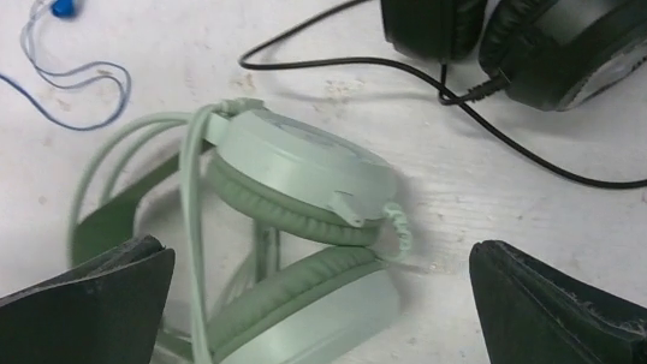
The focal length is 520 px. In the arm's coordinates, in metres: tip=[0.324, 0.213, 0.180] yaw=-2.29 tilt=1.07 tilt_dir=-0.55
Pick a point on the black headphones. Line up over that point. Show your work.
Black headphones: at (595, 7)
Where the gripper would land: (397, 258)
Gap right in the picture: about 0.095 m
Gap up in the picture: about 0.101 m
Picture right, in the arm's axes = (cos(yaw), sin(yaw)) = (cos(-2.29), sin(-2.29)) = (-0.659, -0.752)
Picture up, in the arm's axes = (-sin(yaw), cos(yaw)) = (0.752, -0.659)
Move = gap right * picture right + gap up * picture up = 0.095 * (-0.659, -0.752) + 0.101 * (0.752, -0.659) = (0.013, -0.138) m
Goal = tip + move = (0.324, 0.213) + (0.013, -0.138) = (0.337, 0.075) m
Length of the move = sqrt(0.013^2 + (-0.138)^2) = 0.139 m
Lined up before moving (within 0.02 m)? 0.139 >= 0.02, so no
